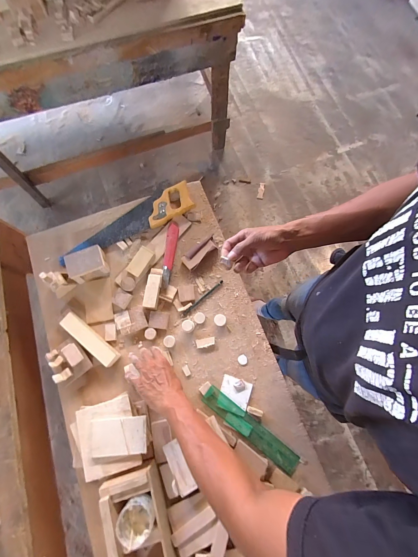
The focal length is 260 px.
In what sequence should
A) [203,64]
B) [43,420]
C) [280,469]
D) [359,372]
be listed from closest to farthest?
1. [359,372]
2. [280,469]
3. [43,420]
4. [203,64]

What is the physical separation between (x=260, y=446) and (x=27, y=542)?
0.53 meters

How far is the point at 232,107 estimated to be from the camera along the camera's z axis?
1737 millimetres

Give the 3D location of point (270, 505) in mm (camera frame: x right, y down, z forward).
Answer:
(67, 247, 278)

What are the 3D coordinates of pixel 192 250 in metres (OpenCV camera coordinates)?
(-0.045, -0.078, 0.699)

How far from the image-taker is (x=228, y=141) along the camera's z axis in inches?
66.99

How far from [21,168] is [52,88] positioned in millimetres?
789

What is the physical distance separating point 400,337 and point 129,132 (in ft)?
6.20

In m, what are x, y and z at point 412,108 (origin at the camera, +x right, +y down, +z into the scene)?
(1.270, -1.057, 1.593)

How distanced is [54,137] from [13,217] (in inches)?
25.74

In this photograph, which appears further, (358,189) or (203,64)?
(358,189)

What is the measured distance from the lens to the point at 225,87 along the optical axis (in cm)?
129.5

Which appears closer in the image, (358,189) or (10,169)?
(10,169)

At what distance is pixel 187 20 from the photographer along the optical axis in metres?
0.98

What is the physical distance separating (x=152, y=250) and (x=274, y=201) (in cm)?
111.4

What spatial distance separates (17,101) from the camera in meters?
1.03

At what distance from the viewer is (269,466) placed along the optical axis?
1.876 feet

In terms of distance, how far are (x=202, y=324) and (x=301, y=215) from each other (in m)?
1.19

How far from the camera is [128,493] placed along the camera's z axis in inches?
19.93

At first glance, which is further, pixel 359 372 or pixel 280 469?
pixel 280 469

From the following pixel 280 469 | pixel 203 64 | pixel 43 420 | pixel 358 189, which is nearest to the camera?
pixel 280 469

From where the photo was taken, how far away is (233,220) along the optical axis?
62.97 inches

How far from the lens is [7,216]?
60.94 inches
